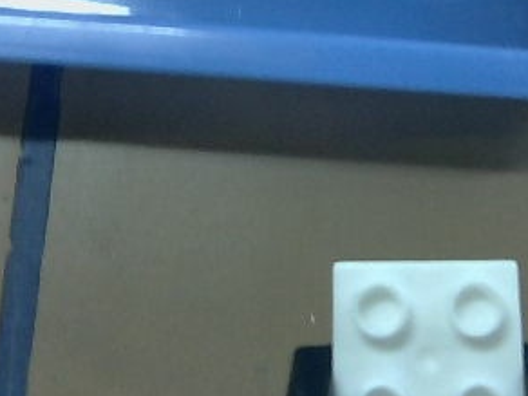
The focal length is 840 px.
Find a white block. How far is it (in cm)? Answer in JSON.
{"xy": [427, 331], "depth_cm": 13.6}
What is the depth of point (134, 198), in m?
0.246
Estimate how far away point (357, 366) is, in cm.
13.5
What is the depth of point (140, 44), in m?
0.225
